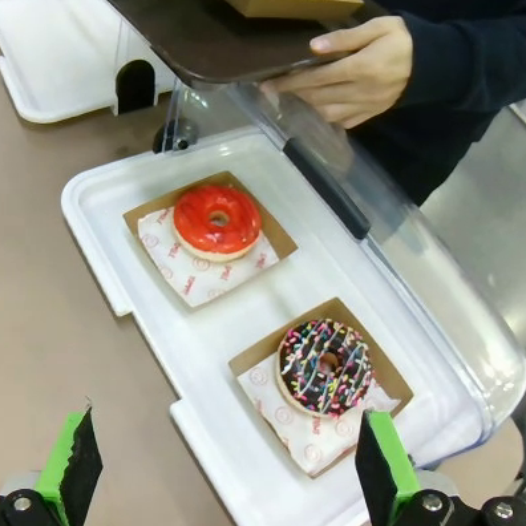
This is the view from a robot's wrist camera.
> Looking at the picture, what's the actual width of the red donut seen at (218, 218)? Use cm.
~9.3 centimetres
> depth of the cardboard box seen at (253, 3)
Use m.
~0.355 metres
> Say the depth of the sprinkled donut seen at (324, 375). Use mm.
~427 millimetres
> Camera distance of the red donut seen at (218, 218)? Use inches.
~19.9 inches
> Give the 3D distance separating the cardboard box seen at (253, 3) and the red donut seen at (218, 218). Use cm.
~22.6 centimetres
